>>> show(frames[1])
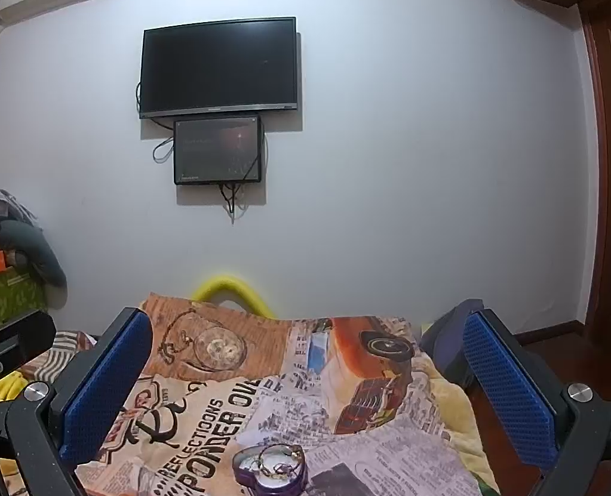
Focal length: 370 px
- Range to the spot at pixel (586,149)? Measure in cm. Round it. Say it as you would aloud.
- one hundred sixty-seven centimetres
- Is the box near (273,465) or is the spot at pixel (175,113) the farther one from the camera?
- the spot at pixel (175,113)
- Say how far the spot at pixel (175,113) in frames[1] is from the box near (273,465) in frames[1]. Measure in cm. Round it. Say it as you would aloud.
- one hundred forty-eight centimetres
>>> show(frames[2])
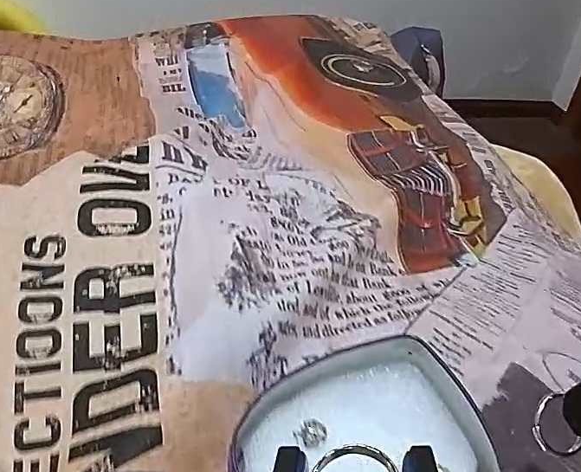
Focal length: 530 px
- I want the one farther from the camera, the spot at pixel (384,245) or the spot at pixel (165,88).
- the spot at pixel (165,88)
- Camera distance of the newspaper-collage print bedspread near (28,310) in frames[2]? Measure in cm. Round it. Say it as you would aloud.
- twenty-four centimetres
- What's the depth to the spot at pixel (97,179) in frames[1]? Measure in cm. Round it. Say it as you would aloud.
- one hundred sixty centimetres
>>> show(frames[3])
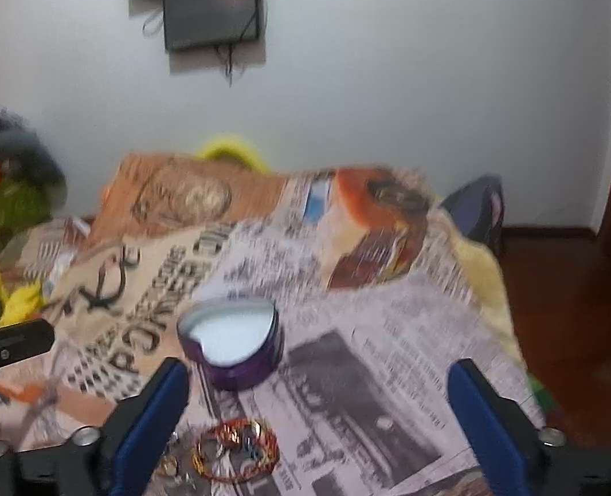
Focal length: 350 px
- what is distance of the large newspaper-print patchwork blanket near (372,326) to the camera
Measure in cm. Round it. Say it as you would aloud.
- thirty-five centimetres
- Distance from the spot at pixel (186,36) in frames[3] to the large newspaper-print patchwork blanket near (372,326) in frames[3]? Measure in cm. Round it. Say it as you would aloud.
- one hundred thirty-eight centimetres
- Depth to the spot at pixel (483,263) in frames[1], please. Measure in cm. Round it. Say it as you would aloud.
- one hundred seventy-six centimetres
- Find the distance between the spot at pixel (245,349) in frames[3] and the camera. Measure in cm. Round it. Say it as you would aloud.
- thirty centimetres
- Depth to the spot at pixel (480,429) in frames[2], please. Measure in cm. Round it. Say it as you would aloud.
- nineteen centimetres
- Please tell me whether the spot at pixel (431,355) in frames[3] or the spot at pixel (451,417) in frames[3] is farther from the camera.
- the spot at pixel (431,355) in frames[3]
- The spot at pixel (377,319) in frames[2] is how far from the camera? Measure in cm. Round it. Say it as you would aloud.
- twenty-eight centimetres
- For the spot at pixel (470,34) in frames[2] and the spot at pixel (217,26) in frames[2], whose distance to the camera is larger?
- the spot at pixel (470,34) in frames[2]
